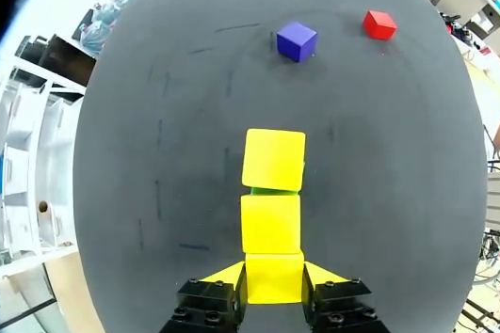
grip width for the yellow cube at (274, 154):
30 mm
the blue cube at (297, 39) or the yellow cube at (274, 154) in front:
the yellow cube
